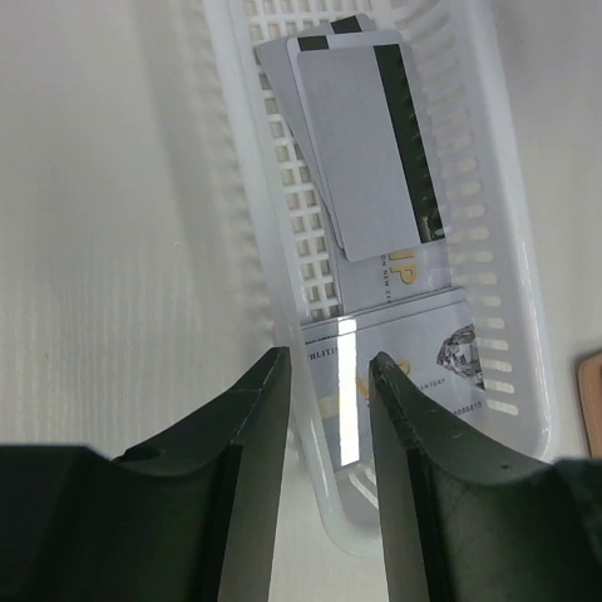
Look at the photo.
Query: Side offset from my fingertips to the long white slotted plastic tray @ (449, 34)? (Unit: cm) Answer in JSON. Positive means right.
Result: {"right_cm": 5.2}
Query: how far till the fingertips are even with the long white slotted plastic tray
(Unit: cm) Answer in JSON.
Result: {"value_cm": 14.1}
